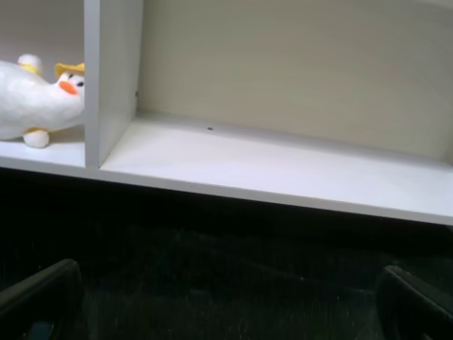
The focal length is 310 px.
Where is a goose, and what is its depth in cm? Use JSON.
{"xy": [19, 99], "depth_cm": 27.5}
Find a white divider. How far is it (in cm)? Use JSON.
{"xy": [113, 80], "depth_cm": 30.4}
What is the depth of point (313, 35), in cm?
42.0
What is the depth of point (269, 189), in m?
0.32
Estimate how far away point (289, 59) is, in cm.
43.4
